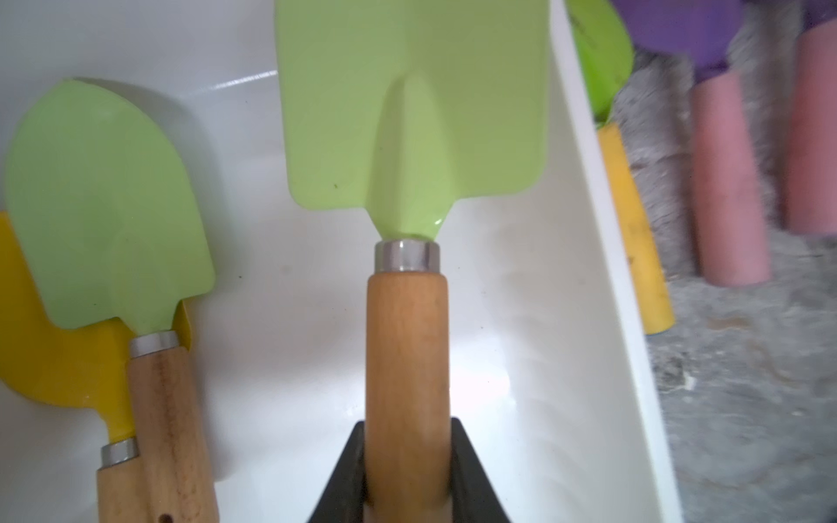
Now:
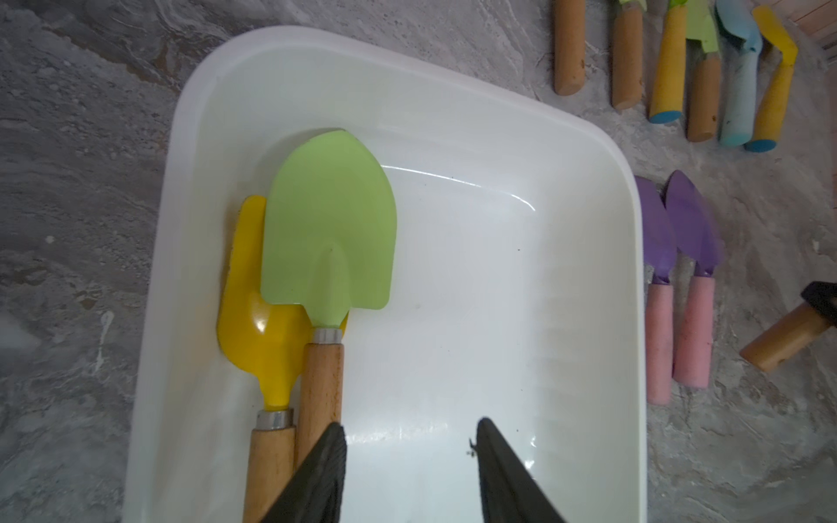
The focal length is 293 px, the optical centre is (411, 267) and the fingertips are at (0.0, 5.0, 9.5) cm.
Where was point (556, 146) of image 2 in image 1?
out of view
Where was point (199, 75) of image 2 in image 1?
out of view
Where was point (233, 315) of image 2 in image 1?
[26, 354]
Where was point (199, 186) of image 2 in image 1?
out of view
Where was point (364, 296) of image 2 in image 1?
[187, 283]
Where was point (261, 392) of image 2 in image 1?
[105, 424]
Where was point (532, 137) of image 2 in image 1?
out of view
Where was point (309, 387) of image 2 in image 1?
[136, 410]
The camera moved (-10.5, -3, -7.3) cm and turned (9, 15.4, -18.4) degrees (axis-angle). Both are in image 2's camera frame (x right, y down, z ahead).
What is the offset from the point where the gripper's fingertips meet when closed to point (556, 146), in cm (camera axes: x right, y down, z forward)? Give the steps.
In image 1: out of view, so can't triangulate
Depth ≈ 18.0 cm
Right of the camera ≈ 9.0 cm
Down from the camera ≈ -7.0 cm
Offset = (right, down, depth) − fingertips = (9.0, -7.0, 18.0) − (0.0, 5.0, 9.5) = (9.0, -12.0, 8.5) cm
Between the fingers? no
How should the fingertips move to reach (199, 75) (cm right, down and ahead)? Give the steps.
In image 1: out of view, so can't triangulate
Depth ≈ 10.2 cm
Right of the camera ≈ -7.4 cm
Down from the camera ≈ -6.3 cm
Offset = (right, down, depth) − fingertips = (-7.4, -6.3, 10.2) − (0.0, 5.0, 9.5) = (-7.4, -11.3, 0.7) cm
Between the fingers? no
